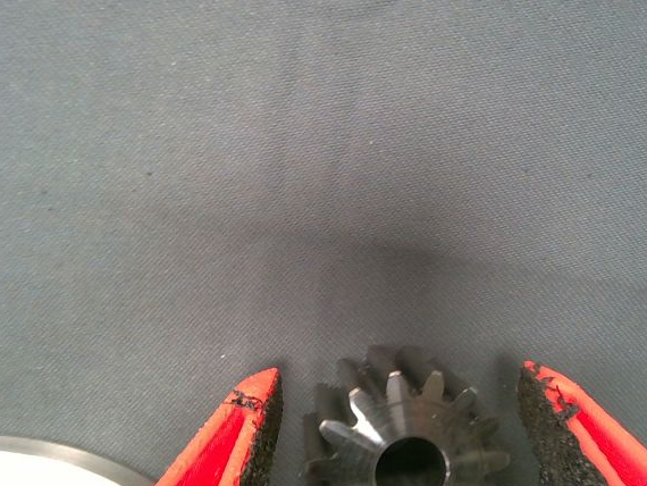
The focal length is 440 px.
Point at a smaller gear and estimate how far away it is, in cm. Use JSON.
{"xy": [404, 461], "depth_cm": 9.0}
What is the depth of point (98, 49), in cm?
10.2
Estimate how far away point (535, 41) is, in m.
0.120
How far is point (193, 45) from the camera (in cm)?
10.6
